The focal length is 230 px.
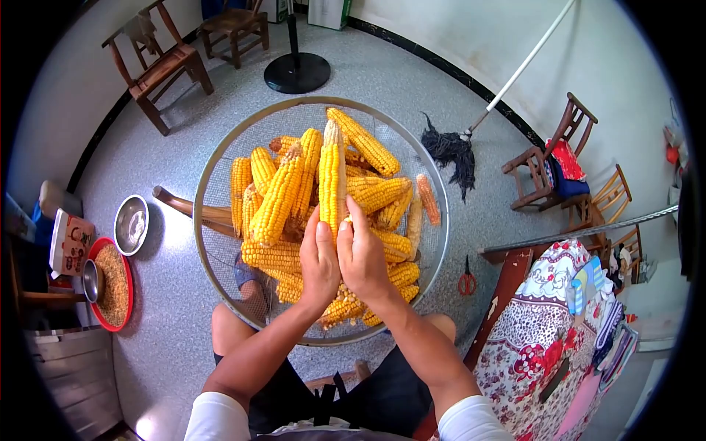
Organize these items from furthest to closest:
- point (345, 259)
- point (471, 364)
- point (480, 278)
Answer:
point (480, 278), point (471, 364), point (345, 259)

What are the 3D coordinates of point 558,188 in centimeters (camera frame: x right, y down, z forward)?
(100.5, -16.4, 74.2)

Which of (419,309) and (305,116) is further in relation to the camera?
(305,116)

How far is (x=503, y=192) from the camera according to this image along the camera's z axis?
3.461ft

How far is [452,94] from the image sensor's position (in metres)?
1.176

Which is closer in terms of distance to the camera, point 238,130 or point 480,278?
point 238,130

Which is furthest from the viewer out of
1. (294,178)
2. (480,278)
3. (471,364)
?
(480,278)

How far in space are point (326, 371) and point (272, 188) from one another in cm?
74.1

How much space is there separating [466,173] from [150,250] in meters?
1.540

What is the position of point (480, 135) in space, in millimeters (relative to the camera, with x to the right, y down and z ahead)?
(764, -511, 1106)

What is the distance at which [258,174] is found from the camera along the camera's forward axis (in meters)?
0.371

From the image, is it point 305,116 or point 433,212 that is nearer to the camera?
point 433,212

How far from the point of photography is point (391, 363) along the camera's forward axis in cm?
40.3

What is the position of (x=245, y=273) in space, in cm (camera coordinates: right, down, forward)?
(-37.4, 17.9, 72.7)

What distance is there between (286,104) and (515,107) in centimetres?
151.8

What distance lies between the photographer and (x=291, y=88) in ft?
3.436

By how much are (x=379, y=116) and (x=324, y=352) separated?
2.645ft

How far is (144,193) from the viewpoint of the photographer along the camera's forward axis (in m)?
0.764

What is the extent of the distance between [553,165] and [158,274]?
6.162ft

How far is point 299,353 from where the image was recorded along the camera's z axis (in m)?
0.738

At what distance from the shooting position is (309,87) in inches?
40.60

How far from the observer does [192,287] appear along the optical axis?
2.382 feet

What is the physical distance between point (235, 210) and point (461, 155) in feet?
3.364
